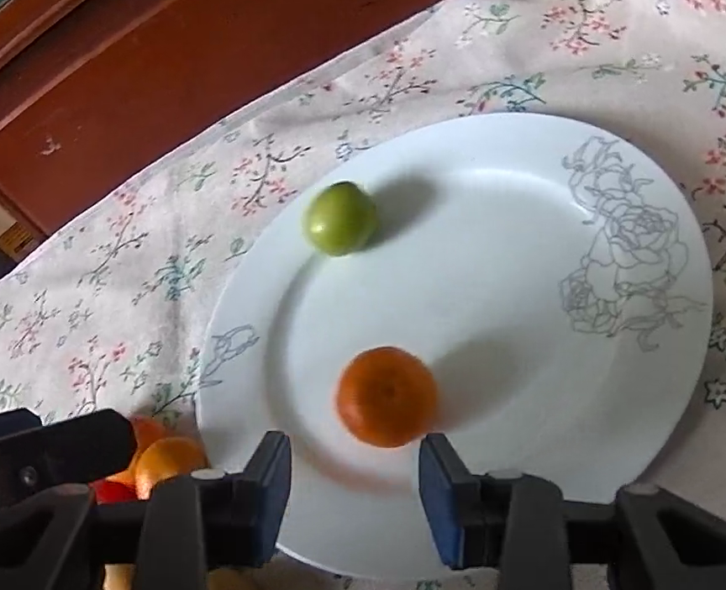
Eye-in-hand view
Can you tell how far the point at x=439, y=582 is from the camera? That's 0.177 metres.
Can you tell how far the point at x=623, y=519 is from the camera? That's 0.079 metres.
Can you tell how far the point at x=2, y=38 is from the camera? That's 0.302 metres.
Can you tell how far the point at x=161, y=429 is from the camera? That's 0.253 metres.
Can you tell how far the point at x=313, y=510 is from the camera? That's 0.200 metres.
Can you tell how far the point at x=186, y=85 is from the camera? That's 0.370 metres.
